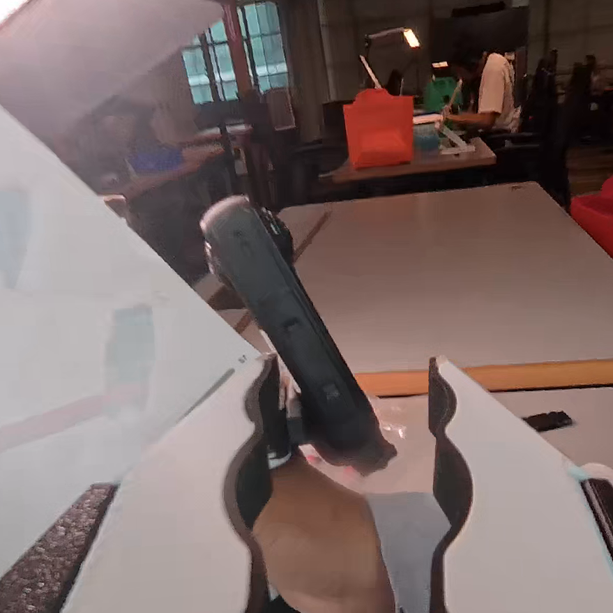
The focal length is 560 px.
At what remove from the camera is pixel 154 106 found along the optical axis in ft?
13.329

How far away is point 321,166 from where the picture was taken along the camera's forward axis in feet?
11.730

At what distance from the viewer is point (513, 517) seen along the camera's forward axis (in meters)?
0.078

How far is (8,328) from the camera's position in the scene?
0.174 meters

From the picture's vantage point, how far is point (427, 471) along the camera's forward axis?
20.29 inches

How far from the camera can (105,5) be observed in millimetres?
470

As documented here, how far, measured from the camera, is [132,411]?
0.174m

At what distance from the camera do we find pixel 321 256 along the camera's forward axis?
121.9cm

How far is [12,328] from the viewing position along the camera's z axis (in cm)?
17.5
